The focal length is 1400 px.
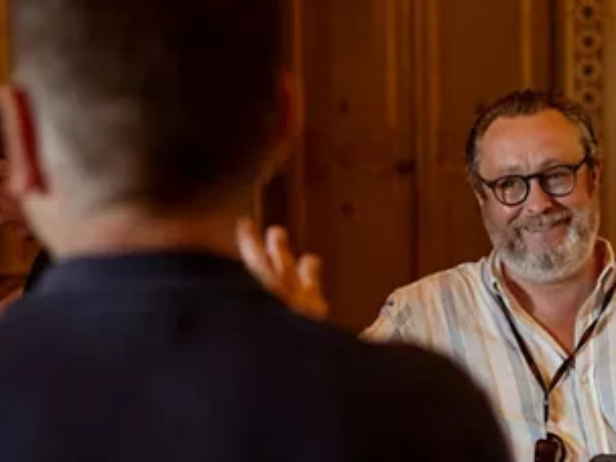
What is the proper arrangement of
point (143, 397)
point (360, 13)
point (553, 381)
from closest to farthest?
point (143, 397) < point (553, 381) < point (360, 13)

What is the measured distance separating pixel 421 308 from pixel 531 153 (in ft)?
1.02

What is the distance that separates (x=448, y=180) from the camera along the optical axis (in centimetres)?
637

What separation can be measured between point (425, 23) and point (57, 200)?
212 inches

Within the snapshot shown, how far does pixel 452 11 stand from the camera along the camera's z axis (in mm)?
6278

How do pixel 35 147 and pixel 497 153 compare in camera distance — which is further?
pixel 497 153

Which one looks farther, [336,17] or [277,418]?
[336,17]

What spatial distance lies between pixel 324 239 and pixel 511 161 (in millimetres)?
4256

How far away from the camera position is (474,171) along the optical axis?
2280mm

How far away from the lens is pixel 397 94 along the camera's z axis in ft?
20.8

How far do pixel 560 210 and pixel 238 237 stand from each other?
122 cm

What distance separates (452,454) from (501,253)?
1.31 m

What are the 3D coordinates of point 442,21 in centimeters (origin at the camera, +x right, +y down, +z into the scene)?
(60, -93, 629)

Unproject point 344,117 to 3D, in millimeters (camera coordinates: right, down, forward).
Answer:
(168, -512, 6392)

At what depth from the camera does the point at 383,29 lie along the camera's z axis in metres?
6.33

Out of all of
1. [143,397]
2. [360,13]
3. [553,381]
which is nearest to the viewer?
[143,397]

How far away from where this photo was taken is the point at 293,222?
647 centimetres

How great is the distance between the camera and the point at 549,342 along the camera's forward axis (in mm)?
2195

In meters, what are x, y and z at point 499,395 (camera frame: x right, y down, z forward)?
(0.30, 0.26, 2.18)

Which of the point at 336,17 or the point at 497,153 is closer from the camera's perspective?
the point at 497,153

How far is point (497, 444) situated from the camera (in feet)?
3.30

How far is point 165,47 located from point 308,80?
541 cm

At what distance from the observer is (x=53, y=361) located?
0.95 meters
